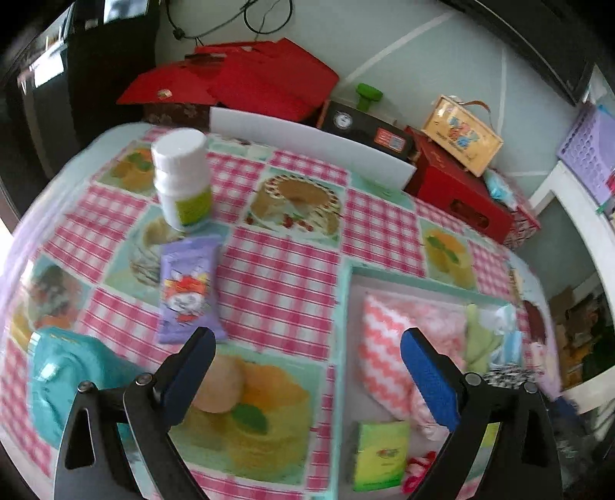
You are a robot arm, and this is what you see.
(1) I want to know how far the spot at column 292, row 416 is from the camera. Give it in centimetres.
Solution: 16.2 cm, roughly.
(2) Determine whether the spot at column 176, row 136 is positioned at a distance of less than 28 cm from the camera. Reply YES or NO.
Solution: YES
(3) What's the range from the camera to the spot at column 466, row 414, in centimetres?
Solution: Around 4.9 cm.
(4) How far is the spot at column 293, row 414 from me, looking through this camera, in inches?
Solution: It's 6.4 in away.
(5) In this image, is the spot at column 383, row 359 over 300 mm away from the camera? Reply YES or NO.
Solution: NO
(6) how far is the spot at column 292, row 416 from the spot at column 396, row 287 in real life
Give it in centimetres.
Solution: About 16.5 cm.
